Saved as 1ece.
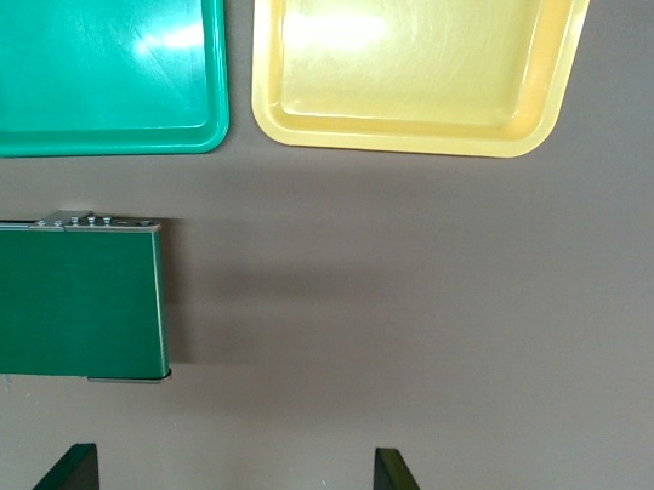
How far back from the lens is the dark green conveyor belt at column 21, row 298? 17.2 inches
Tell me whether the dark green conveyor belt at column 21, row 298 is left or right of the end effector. left
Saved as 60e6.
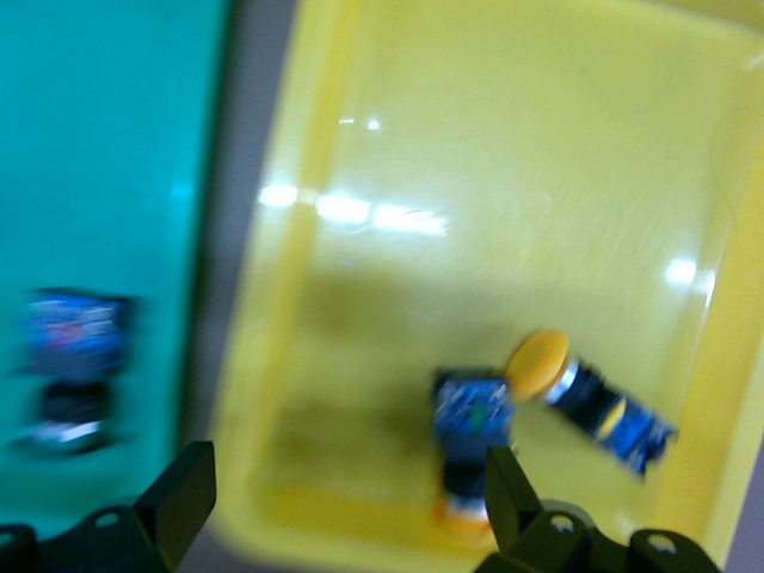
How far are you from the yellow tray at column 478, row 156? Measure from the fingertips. 6.2 inches
